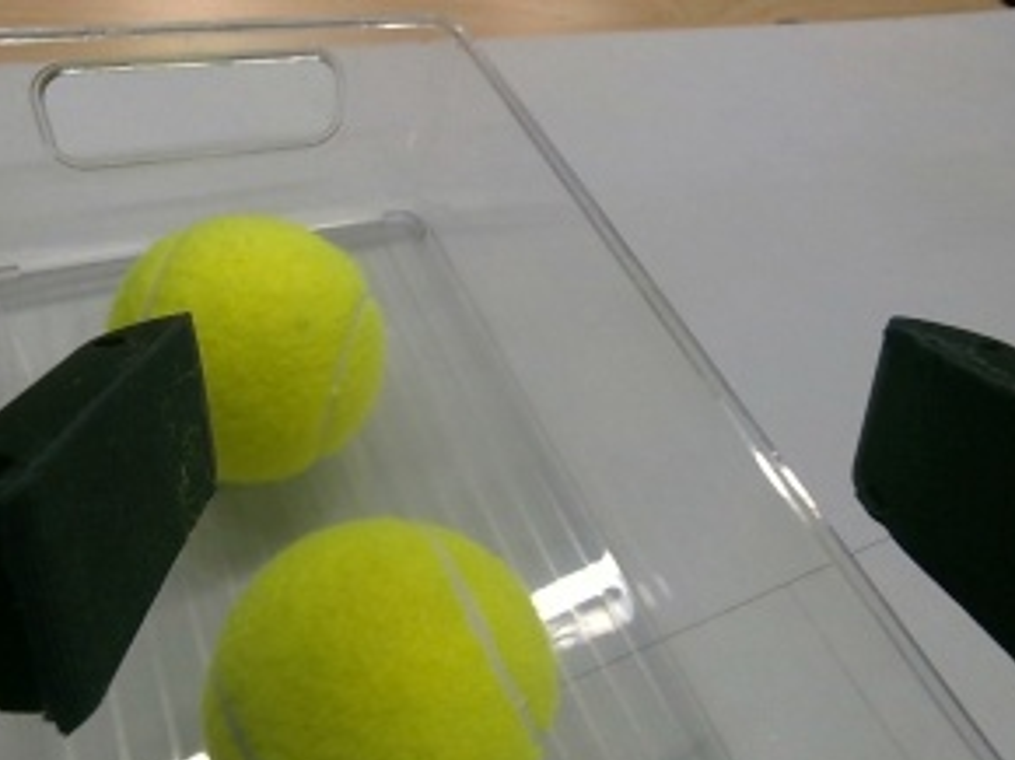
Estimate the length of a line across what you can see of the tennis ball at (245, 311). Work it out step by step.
Real span ≈ 6.3 cm
Edges: (186, 229), (342, 445)
Span in pixels = √((342 - 186)² + (445 - 229)²) = 266 px
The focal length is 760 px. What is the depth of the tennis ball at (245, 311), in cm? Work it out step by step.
Depth = focal length × real span / span in pixels = 760 × 6.3 / 266 = 18.0 cm
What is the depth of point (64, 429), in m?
0.069
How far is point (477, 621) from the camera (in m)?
0.137
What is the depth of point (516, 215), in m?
0.242
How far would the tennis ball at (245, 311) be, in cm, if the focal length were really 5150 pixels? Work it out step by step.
Depth = focal length × real span / span in pixels = 5150 × 6.3 / 266 = 122.0 cm
